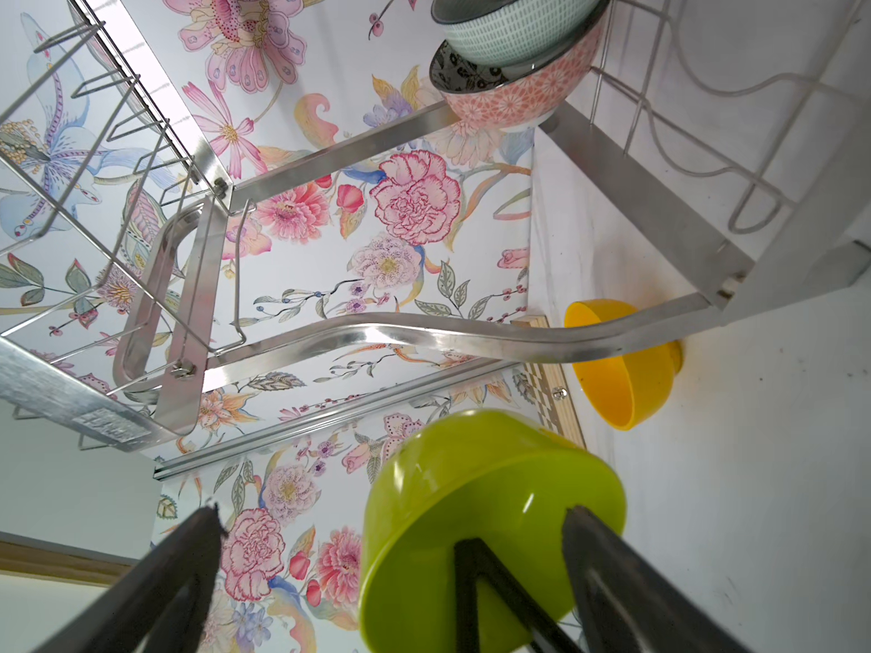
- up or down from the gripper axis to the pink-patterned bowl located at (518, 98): up
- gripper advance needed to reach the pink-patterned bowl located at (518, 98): 201 millimeters
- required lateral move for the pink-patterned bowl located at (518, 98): right
